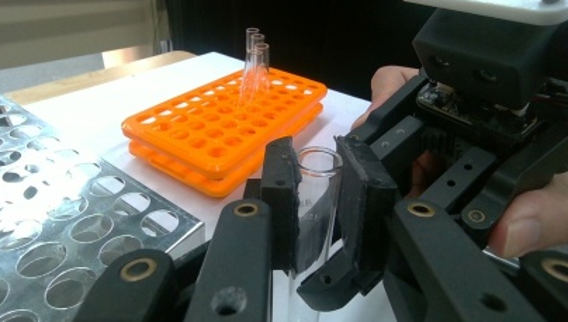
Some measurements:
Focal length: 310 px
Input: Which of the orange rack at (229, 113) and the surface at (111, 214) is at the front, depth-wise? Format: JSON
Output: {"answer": "surface at (111, 214)"}
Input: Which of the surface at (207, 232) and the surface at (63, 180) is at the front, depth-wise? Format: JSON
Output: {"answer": "surface at (63, 180)"}
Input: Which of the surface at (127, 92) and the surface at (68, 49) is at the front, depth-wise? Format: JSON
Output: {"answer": "surface at (127, 92)"}
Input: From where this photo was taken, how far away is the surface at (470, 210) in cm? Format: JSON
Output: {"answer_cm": 10.7}
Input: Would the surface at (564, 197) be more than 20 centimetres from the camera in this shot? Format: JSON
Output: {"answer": false}
